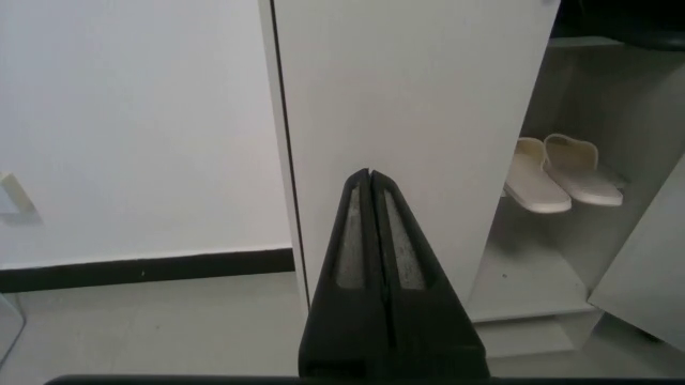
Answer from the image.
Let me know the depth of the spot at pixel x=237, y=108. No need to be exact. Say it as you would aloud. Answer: fifty-four centimetres
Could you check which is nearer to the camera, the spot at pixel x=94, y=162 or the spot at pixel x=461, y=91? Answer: the spot at pixel x=461, y=91
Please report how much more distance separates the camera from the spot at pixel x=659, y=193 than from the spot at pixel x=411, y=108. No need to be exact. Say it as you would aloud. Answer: eleven centimetres
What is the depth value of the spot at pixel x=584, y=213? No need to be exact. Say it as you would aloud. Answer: fifty-three centimetres
